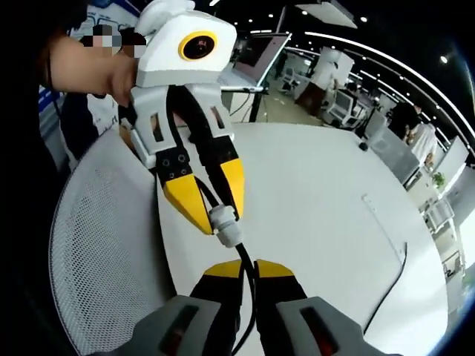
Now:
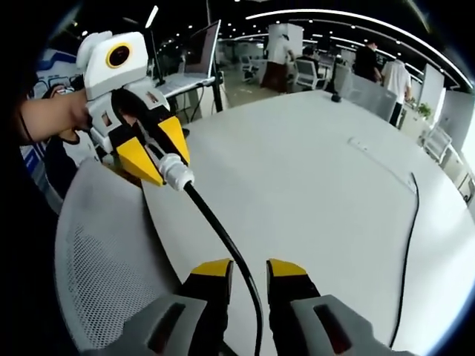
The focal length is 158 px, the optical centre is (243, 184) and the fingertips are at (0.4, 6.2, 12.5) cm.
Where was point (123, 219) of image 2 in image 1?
[130, 209]
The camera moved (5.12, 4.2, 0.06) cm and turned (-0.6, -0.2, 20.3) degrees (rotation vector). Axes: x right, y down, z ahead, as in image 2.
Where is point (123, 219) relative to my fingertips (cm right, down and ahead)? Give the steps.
In image 1: (130, 209)
Lens distortion: too large to triangulate
Estimated depth ≈ 22.6 cm
Right of the camera ≈ -22.3 cm
Down from the camera ≈ 6.5 cm
Offset = (right, down, depth) − fingertips = (-22.3, 6.5, 22.6) − (0.4, 6.2, 12.5) = (-22.7, 0.3, 10.1) cm
If I closed now, would that point be between the fingertips? no
